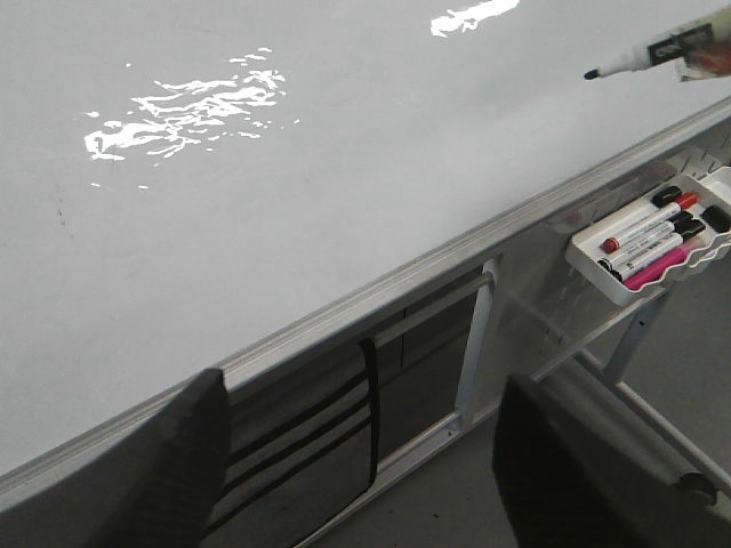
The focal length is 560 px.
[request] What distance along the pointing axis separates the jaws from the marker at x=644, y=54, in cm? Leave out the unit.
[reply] 19.4
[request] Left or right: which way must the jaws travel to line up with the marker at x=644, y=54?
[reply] right
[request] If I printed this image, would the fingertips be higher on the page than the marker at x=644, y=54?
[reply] no
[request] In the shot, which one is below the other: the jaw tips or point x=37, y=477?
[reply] point x=37, y=477
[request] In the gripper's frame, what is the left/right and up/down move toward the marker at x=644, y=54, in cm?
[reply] right 13.9, up 6.5
